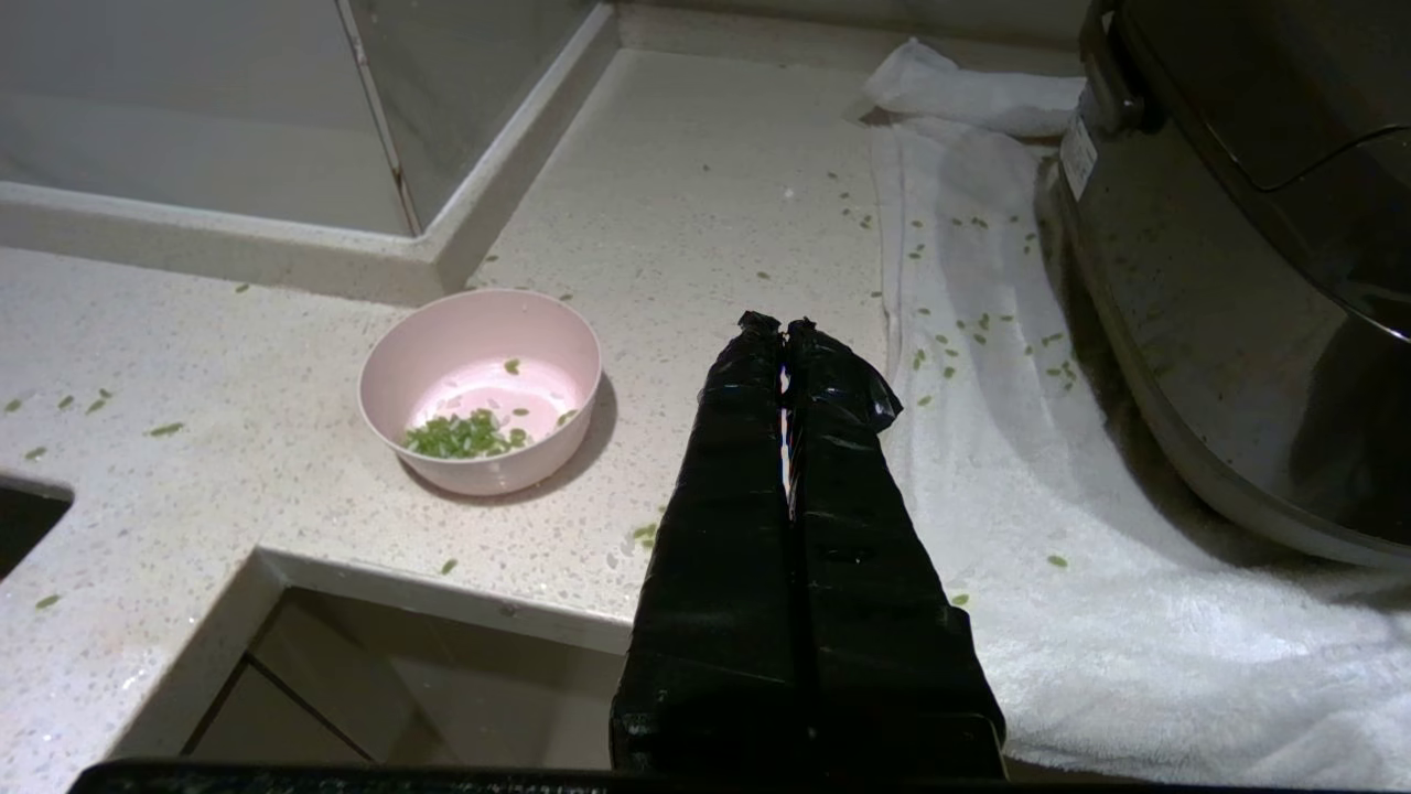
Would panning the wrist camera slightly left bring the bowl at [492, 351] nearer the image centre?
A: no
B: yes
B
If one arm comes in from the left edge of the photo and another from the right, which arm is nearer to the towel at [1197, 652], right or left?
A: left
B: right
B
